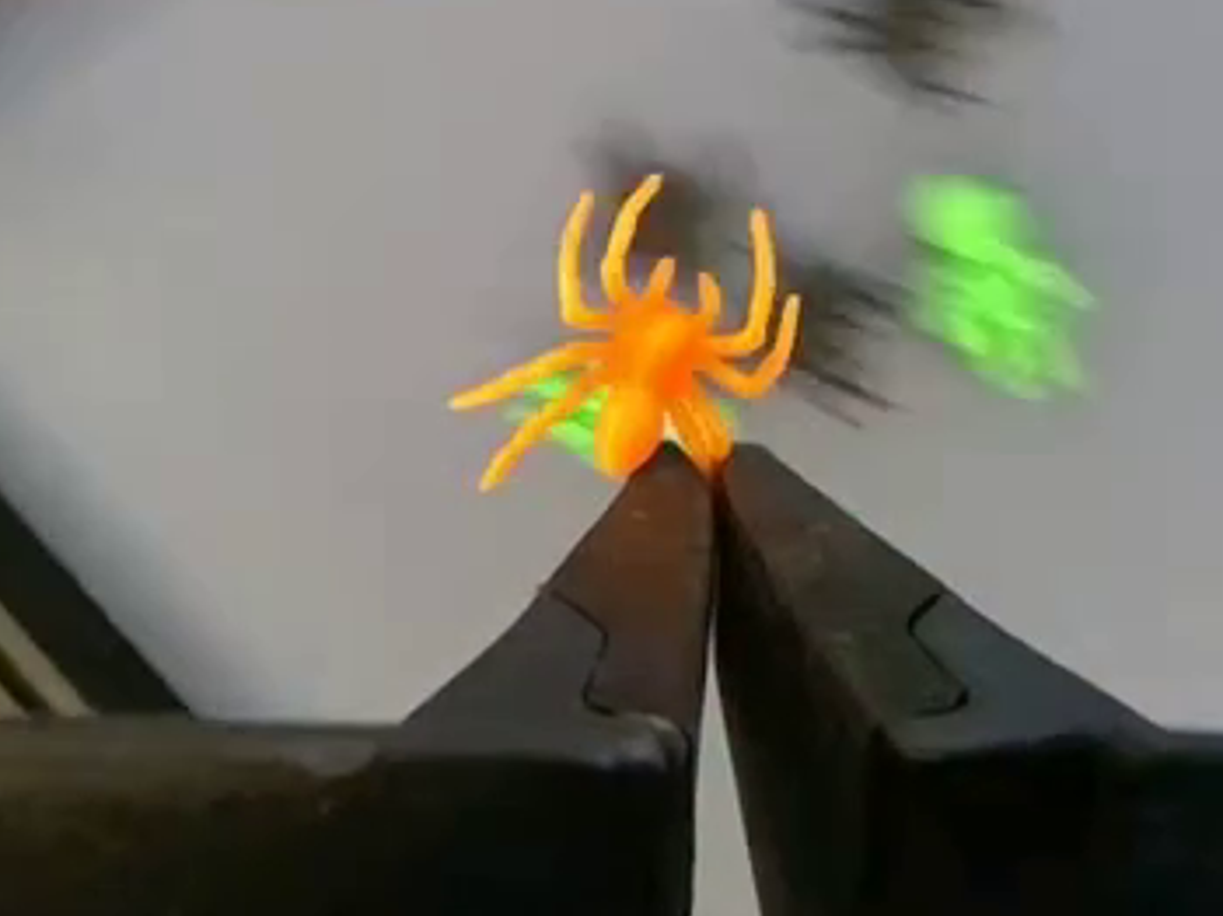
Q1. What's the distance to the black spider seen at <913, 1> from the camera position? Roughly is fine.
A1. ~18 cm.

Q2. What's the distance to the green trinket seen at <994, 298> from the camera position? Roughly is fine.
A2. ~18 cm.

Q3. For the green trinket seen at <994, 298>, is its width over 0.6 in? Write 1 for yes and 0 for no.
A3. 1

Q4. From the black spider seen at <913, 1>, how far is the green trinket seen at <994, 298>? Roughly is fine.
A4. ~5 cm.

